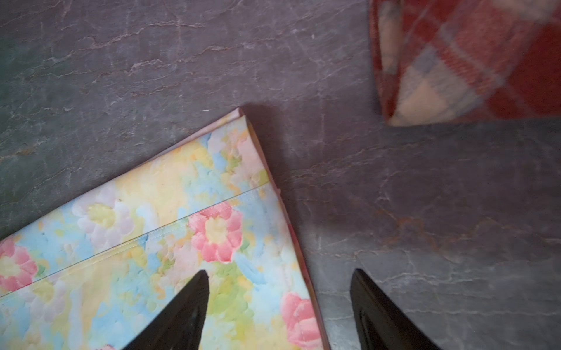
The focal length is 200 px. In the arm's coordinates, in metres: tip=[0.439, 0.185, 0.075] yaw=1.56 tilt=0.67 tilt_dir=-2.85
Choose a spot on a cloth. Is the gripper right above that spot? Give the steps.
Cloth: pixel (466, 59)
Going straight down, the gripper lands at: (291, 255)
Gap right in the picture ≈ 0.102 m
Gap up in the picture ≈ 0.106 m
Picture right, in the arm's axes = (cos(yaw), sin(yaw)) = (cos(1.56), sin(1.56)) = (0.011, 1.000)
Picture up, in the arm's axes = (-sin(yaw), cos(yaw)) = (-1.000, 0.011)
Move = gap right * picture right + gap up * picture up = 0.102 * (0.011, 1.000) + 0.106 * (-1.000, 0.011) = (-0.105, 0.103) m
New position = tip + move = (0.439, 0.185) + (-0.105, 0.103) = (0.334, 0.288) m
Distance to move = sqrt((-0.105)^2 + 0.103^2) = 0.147 m
Lined up (within 0.02 m)? 0.147 >= 0.02, so no
